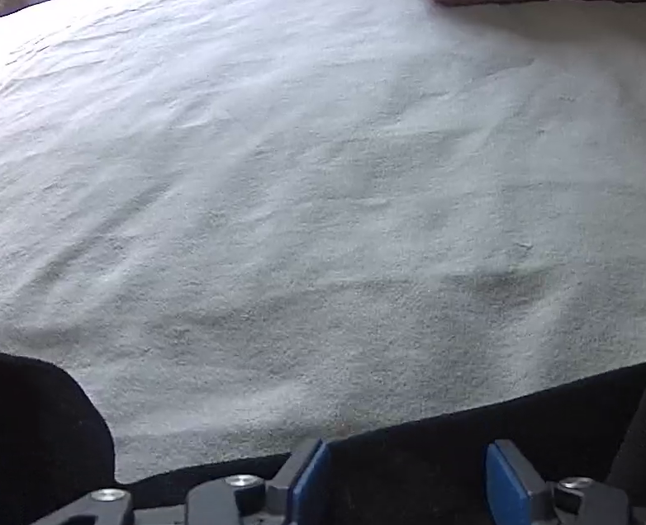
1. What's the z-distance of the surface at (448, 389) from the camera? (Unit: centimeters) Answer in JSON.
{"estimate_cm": 17.3}
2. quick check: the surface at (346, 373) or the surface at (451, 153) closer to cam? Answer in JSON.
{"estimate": "surface at (346, 373)"}
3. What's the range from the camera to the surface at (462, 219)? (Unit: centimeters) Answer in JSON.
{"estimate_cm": 24.0}
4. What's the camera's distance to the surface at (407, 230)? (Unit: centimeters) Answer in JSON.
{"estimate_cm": 24.0}
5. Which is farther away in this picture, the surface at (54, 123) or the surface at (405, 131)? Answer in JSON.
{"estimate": "surface at (54, 123)"}
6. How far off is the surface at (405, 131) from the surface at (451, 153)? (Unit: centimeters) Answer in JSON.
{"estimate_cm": 3.6}
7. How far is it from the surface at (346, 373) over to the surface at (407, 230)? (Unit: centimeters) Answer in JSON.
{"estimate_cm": 7.6}
